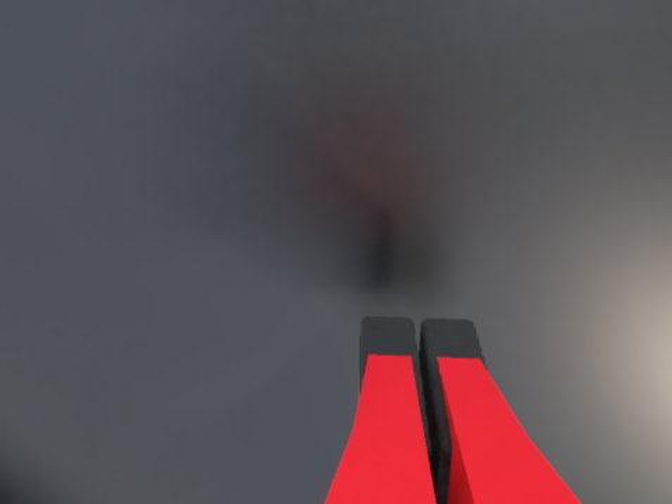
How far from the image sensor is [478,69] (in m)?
0.106

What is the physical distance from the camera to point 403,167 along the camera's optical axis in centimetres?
11.2

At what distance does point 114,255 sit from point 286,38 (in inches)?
1.79

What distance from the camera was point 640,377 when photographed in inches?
5.12

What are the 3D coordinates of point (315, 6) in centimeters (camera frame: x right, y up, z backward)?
(-0.3, 3.5, -10.2)

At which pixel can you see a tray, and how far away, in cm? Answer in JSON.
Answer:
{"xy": [291, 195], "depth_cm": 11.4}

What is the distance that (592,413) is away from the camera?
0.438 feet

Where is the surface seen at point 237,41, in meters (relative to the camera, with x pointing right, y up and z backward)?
(-0.014, 0.030, -0.104)

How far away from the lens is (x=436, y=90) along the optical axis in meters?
0.107

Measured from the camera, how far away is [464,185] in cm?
11.4

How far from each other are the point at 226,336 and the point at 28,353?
0.116ft

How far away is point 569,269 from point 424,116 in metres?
0.036

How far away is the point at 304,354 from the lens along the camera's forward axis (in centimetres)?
12.7

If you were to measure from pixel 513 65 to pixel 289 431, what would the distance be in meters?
0.075

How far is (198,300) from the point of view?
0.122 metres
